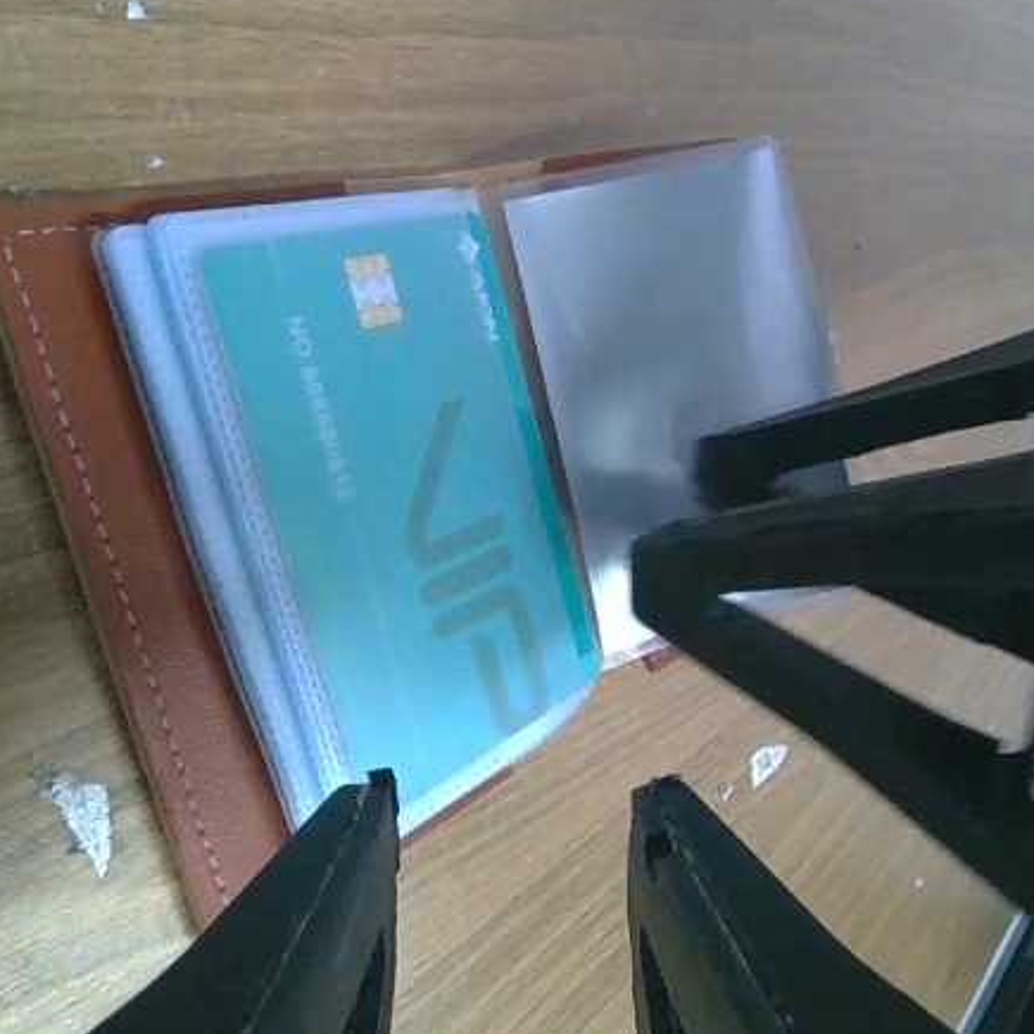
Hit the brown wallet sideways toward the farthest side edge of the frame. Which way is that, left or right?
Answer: right
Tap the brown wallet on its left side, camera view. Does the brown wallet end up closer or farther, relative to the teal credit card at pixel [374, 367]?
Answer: closer
